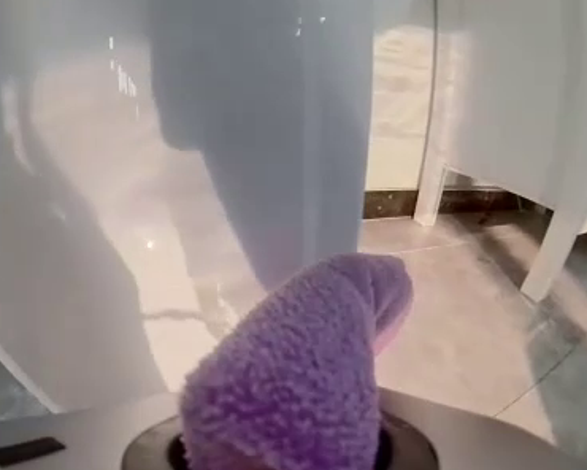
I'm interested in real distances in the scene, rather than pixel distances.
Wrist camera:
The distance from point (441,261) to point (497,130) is 0.35 m.
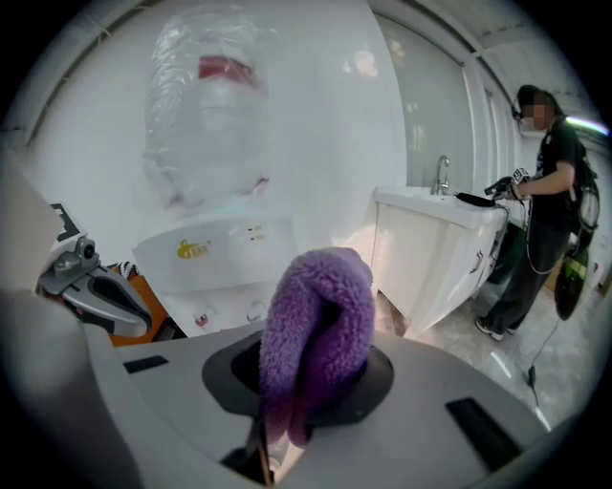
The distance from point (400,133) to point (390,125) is 0.08 m.
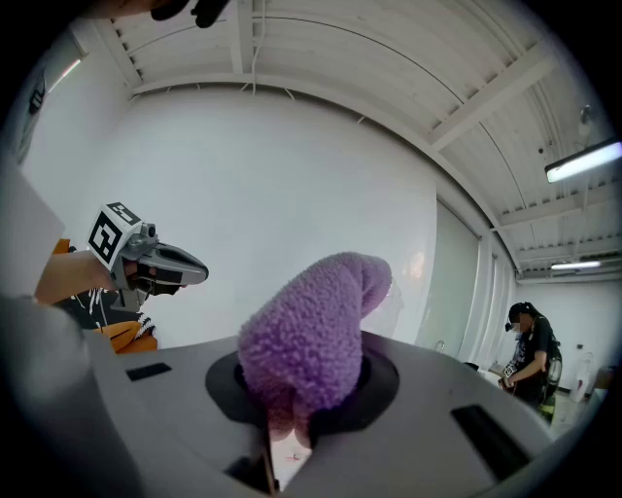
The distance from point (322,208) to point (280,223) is 0.27 m.
